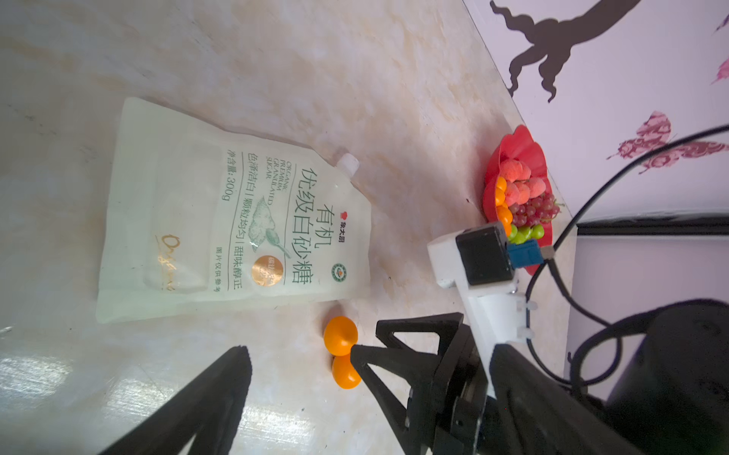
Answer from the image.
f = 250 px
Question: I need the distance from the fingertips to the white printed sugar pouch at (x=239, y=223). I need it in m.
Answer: ~0.156 meters

